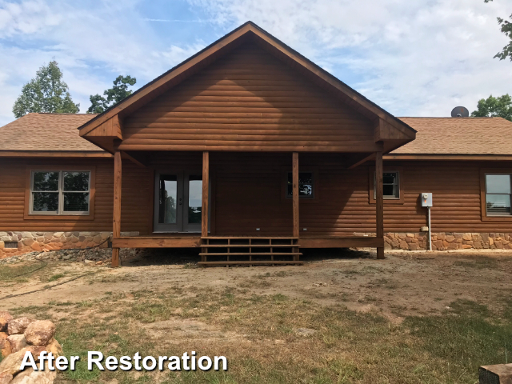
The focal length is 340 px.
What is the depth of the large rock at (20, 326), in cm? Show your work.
Edge pixels: (7, 323), (33, 320)
Physical size ≈ 24.8 cm
Size in pixels = √((33 - 7)² + (323 - 320)²) = 26 px
Distance from the camera = focal length · physical size / size in pixels = 340 · 24.8 / 26 = 324.3 cm
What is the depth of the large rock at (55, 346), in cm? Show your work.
Edge pixels: (49, 343), (62, 354)
Physical size ≈ 16.4 cm
Size in pixels = √((62 - 49)² + (354 - 343)²) = 17 px
Distance from the camera = focal length · physical size / size in pixels = 340 · 16.4 / 17 = 328.0 cm
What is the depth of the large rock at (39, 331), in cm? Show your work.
Edge pixels: (24, 332), (54, 332)
Physical size ≈ 27.5 cm
Size in pixels = 54 - 24 = 30 px
Distance from the camera = focal length · physical size / size in pixels = 340 · 27.5 / 30 = 311.7 cm
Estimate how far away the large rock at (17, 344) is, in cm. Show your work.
Edge pixels: (12, 334), (17, 351)
Physical size ≈ 16.0 cm
Size in pixels = √((17 - 12)² + (351 - 334)²) = 18 px
Distance from the camera = focal length · physical size / size in pixels = 340 · 16.0 / 18 = 302.2 cm
